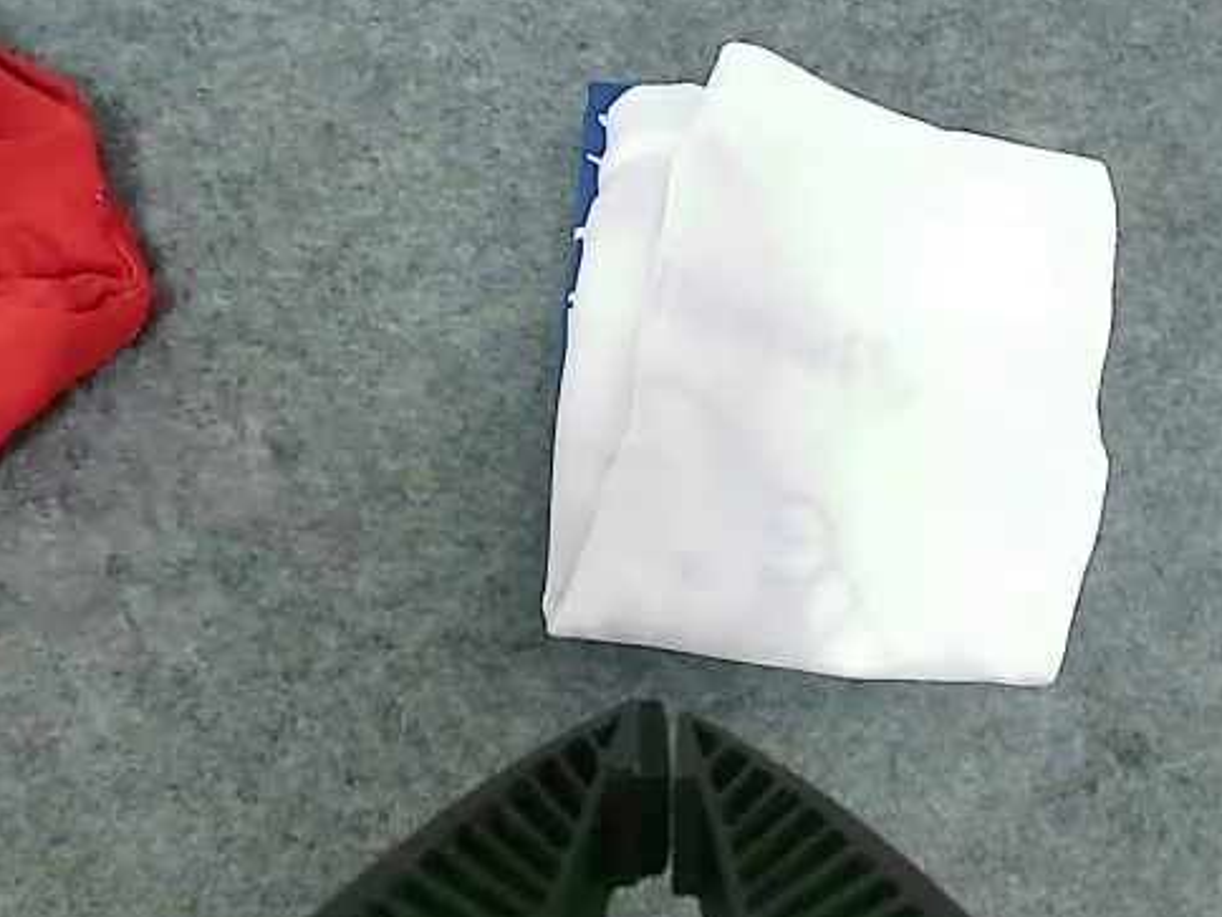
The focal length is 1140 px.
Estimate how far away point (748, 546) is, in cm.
29.2
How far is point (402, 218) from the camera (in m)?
0.342
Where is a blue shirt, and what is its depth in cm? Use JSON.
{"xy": [594, 140], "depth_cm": 34.4}
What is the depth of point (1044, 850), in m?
0.343
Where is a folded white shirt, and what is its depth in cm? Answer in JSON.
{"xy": [849, 372], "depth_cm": 30.4}
